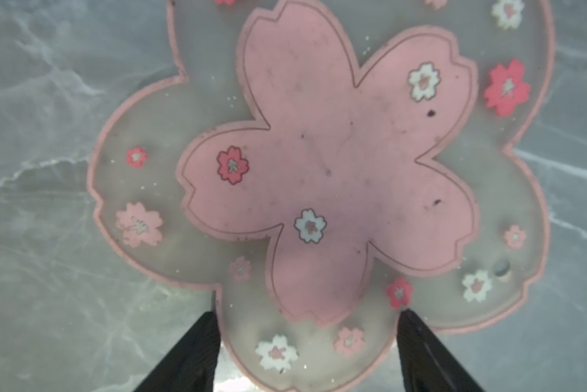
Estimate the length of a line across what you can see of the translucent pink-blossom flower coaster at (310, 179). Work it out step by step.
Actual size ≈ 14.9 cm
Opposite edges: (90, 166), (530, 171)
Size in the image = √((530 − 90)² + (171 − 166)²) = 440 px
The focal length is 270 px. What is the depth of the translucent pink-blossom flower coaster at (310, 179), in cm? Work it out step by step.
Depth = focal length × actual size ÷ size in the image = 270 × 14.9 ÷ 440 = 9.1 cm
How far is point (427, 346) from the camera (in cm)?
7.4
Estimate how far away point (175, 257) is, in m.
0.093
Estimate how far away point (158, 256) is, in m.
0.093
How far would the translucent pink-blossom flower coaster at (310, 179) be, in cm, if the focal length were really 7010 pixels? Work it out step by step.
Depth = focal length × actual size ÷ size in the image = 7010 × 14.9 ÷ 440 = 237.4 cm
